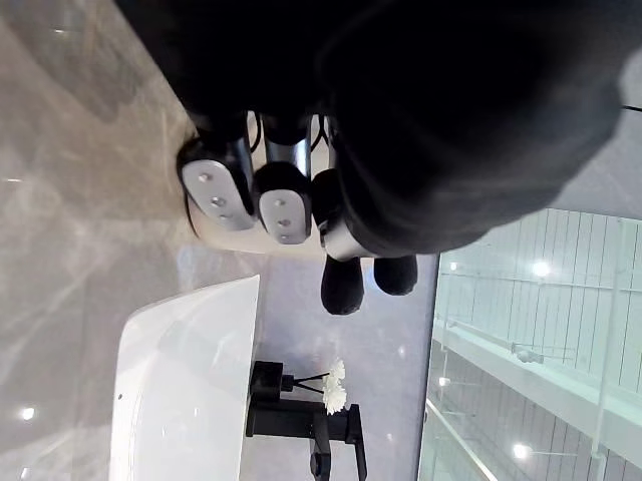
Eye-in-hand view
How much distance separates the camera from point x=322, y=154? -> The camera sees point x=322, y=154 at a depth of 15.4 centimetres.
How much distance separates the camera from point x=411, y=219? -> The camera sees point x=411, y=219 at a depth of 6.6 centimetres.
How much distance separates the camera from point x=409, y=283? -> The camera sees point x=409, y=283 at a depth of 12.2 centimetres.
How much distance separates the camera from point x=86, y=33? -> The camera sees point x=86, y=33 at a depth of 7.5 centimetres.
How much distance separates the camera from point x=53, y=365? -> The camera sees point x=53, y=365 at a depth of 8.1 centimetres.
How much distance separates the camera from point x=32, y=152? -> The camera sees point x=32, y=152 at a depth of 6.5 centimetres.
